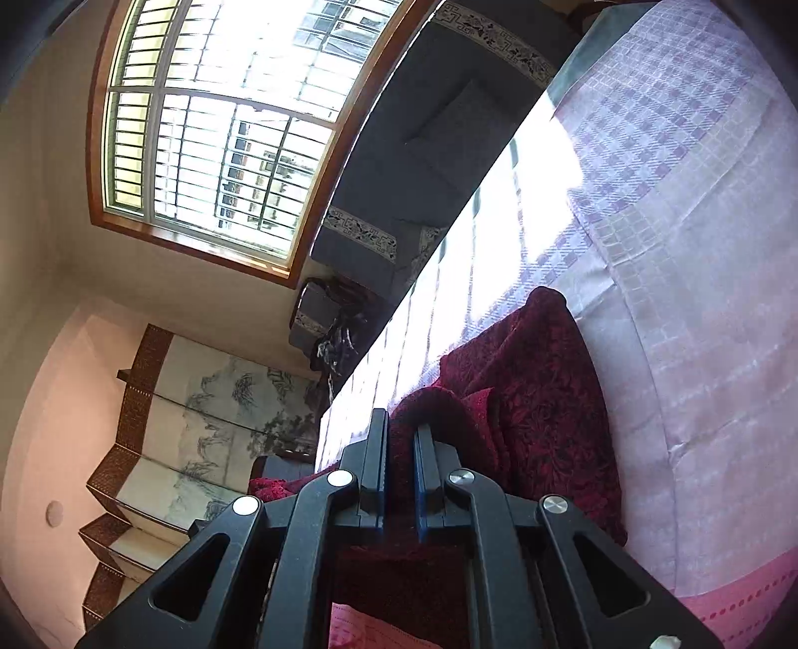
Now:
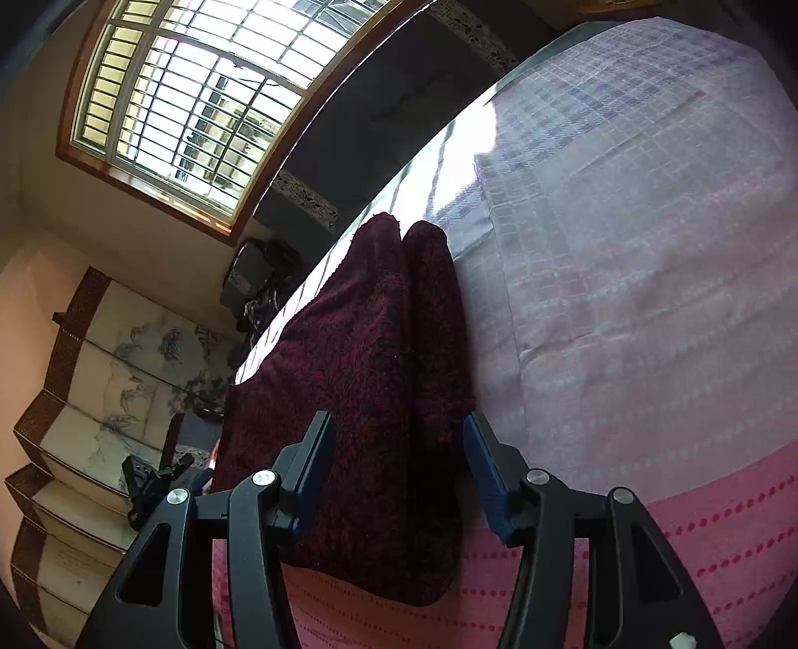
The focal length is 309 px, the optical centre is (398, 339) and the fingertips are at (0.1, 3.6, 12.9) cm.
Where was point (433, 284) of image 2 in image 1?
[570, 364]
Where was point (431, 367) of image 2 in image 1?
[582, 462]
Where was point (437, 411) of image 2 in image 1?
[594, 508]
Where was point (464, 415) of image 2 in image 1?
[619, 508]
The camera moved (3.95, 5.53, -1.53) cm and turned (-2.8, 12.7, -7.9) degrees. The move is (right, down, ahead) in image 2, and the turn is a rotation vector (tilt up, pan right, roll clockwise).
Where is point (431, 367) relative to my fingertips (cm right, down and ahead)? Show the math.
Same point in image 1: (582, 462)
Lens distortion: too large to triangulate
Depth by eye ≈ 16.8 cm
Right of the camera = (x − centre x) × depth / focal length = (431 − 398) × 16.8 / 309 = 1.8 cm
Down from the camera = (y − centre y) × depth / focal length = (367 − 339) × 16.8 / 309 = 1.5 cm
Offset = (right, down, depth) − fingertips = (1.8, 1.5, 16.8) − (0.1, 3.6, 12.9) = (1.7, -2.1, 3.9) cm
Between the fingers? no
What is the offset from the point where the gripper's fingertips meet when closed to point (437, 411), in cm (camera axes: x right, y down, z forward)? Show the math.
Same point in image 1: (594, 508)
Lens distortion: too large to triangulate
Depth by eye ≈ 15.0 cm
Right of the camera = (x − centre x) × depth / focal length = (437 − 398) × 15.0 / 309 = 1.9 cm
Down from the camera = (y − centre y) × depth / focal length = (411 − 339) × 15.0 / 309 = 3.5 cm
Offset = (right, down, depth) − fingertips = (1.9, 3.5, 15.0) − (0.1, 3.6, 12.9) = (1.8, -0.1, 2.1) cm
Between the fingers? no
